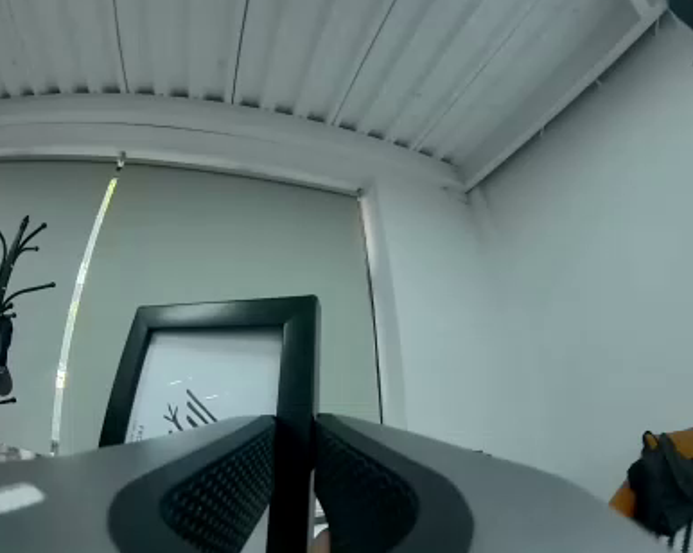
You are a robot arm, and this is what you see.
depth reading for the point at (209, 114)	144 cm
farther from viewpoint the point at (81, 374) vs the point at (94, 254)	The point at (94, 254)
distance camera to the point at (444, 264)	186 cm
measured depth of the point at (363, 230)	194 cm
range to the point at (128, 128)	128 cm
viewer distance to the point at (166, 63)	116 cm
